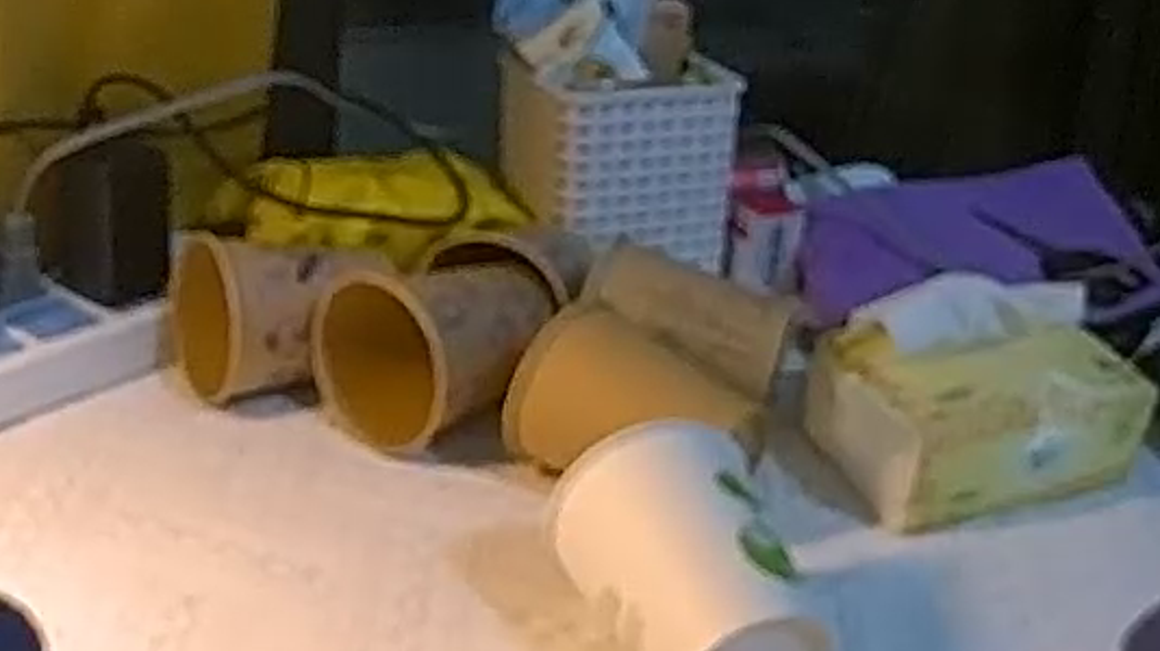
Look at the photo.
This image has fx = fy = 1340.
Where is the power strip relative to the white basket at pixel (600, 159) in the image, left or right?
Answer:
Left.
Does the power strip need to move down or up in the image so that it reaches the white paper cup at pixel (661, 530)?
Answer:
Down.
Toward which side of the frame must the yellow tissue pack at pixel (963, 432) be moved to get to the white paper cup? Say left or right.
Answer:
Left.
Is the width of the yellow tissue pack shorter than 10 centimeters? (Y/N)
Answer:
Y.
Quick one: in the image, is the white basket at pixel (600, 159) down or up from the white paper cup?
Answer:
Up.
Picture-wise, is the white paper cup up or down from the yellow tissue pack?
Answer:
Down.
Would a robot that picked up the white basket at pixel (600, 159) and carried it to the white paper cup need to move it farther from the camera or closer to the camera?
Answer:
Closer.
